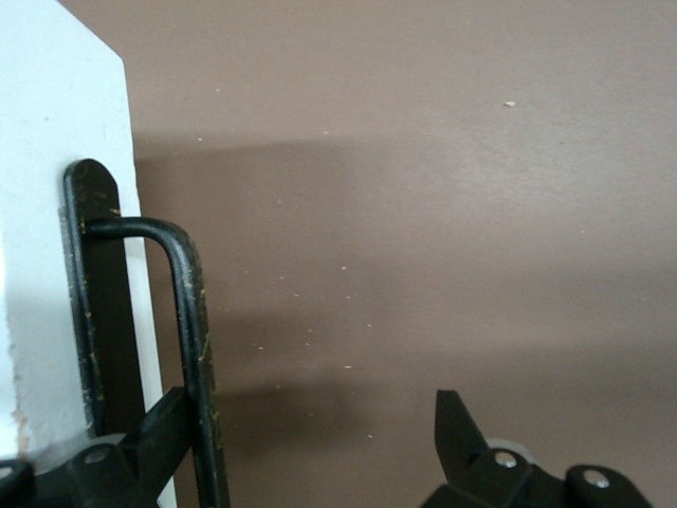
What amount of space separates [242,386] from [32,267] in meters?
0.195

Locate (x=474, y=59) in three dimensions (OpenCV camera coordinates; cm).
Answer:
(9.3, -14.0, 28.7)

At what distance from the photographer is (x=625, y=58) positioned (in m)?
0.285

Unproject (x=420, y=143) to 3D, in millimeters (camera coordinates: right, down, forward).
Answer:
(55, -81, 289)

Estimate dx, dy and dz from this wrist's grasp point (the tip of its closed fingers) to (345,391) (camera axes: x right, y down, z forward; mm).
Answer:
(13, 33, 129)

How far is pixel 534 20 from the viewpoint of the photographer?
286mm

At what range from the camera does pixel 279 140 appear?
0.289 m

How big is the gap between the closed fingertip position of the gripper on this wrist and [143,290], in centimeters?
8.6

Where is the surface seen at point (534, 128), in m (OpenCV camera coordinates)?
(0.136, -0.092, 0.287)

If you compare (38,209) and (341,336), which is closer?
(38,209)

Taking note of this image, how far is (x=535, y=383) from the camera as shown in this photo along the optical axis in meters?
0.292

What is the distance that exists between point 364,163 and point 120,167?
0.547 feet

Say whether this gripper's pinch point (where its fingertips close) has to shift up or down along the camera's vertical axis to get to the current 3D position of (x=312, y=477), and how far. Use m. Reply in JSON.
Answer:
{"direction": "down", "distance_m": 0.096}

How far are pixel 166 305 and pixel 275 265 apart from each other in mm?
84

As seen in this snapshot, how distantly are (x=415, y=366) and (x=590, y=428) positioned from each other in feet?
0.442

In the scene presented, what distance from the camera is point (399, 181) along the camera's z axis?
0.289 meters

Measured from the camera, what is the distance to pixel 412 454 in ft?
0.965

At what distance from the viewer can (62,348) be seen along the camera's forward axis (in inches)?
5.02

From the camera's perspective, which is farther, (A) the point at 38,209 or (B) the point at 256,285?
(B) the point at 256,285

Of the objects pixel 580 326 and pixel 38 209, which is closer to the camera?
pixel 38 209

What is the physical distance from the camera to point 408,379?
0.293m

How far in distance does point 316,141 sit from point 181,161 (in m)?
0.097

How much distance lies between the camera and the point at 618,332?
0.290m

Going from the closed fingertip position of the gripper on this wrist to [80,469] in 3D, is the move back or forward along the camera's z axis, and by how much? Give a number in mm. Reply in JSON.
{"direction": "back", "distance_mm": 65}

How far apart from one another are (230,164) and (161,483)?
0.216 meters
